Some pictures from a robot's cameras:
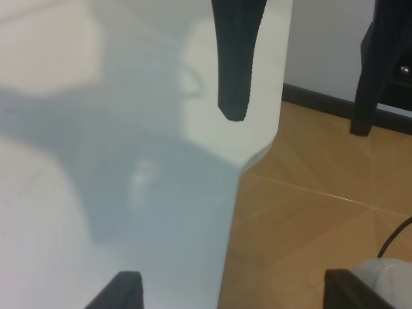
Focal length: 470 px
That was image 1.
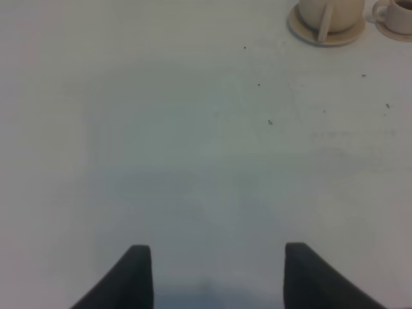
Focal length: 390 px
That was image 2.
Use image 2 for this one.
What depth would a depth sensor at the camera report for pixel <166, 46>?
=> Roughly 0.55m
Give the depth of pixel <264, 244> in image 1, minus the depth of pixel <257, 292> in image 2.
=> 0.92m
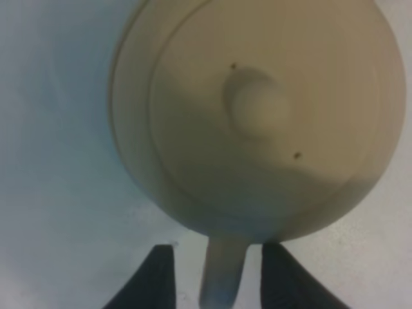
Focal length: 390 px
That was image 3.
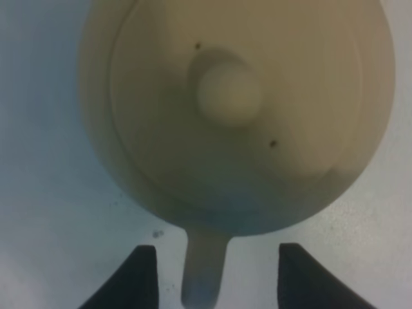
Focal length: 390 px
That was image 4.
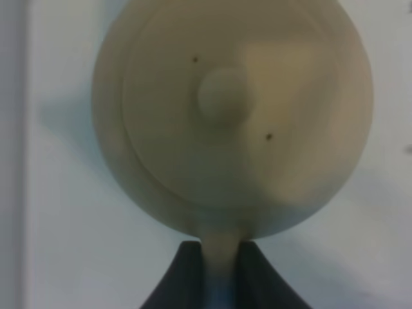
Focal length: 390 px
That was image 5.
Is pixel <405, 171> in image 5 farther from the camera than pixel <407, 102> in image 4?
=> Yes
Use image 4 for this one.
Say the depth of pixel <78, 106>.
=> Roughly 0.15m
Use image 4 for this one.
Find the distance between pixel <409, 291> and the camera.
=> Roughly 0.18m
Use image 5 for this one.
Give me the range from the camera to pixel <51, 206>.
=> Roughly 0.31m
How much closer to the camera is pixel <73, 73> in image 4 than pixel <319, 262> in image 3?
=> 0.04m
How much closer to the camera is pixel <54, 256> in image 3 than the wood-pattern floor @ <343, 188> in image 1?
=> 1.26m
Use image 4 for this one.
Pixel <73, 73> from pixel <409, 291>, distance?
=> Roughly 0.17m
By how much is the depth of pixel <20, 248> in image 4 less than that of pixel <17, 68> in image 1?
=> 0.18m
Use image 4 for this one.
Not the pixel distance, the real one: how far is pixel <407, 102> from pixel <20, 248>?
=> Roughly 0.17m
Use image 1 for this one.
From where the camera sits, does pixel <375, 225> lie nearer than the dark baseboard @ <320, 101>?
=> Yes
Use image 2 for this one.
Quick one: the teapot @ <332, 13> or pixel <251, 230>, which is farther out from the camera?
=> The teapot @ <332, 13>
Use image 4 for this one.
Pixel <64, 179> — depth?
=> Roughly 0.16m
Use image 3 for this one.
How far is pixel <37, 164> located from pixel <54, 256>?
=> Roughly 0.04m
